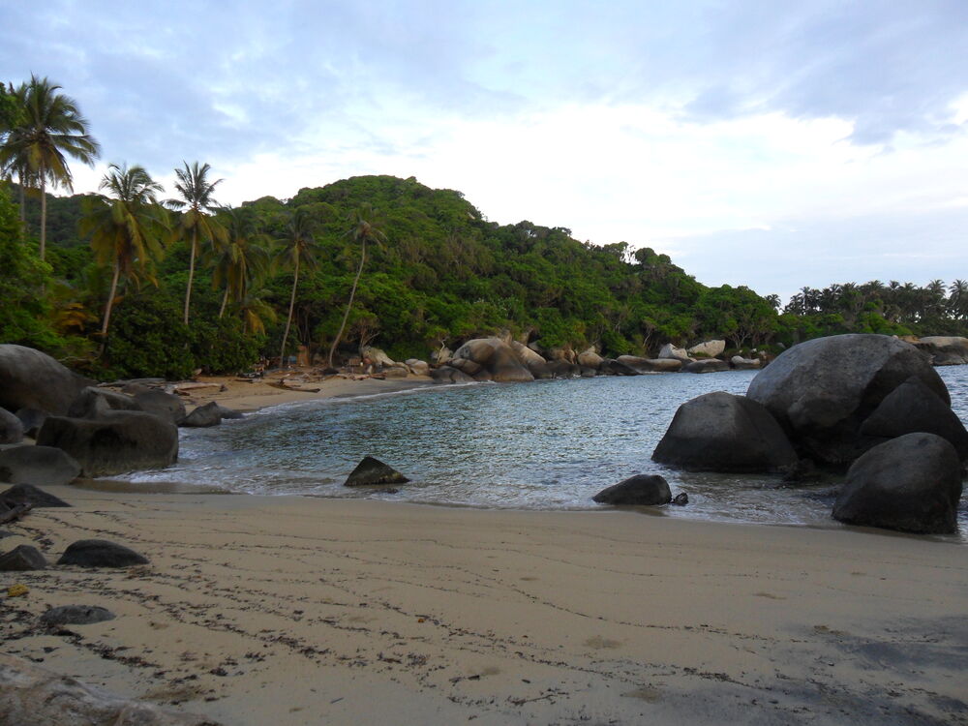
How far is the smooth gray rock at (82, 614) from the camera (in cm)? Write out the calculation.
Endpoints: (40, 618), (114, 614)
Physical span ≈ 44.2 cm
Span in pixels = sqrt((114 - 40)^2 + (618 - 614)^2) = 74 px
Focal length ≈ 750 px
Distance = focal length * physical span / span in pixels = 750 * 44.2 / 74 = 448.0 cm
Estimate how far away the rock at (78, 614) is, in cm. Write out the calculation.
Endpoints: (40, 618), (114, 614)
Physical span ≈ 44.2 cm
Span in pixels = sqrt((114 - 40)^2 + (618 - 614)^2) = 74 px
Distance = focal length * physical span / span in pixels = 750 * 44.2 / 74 = 448.0 cm
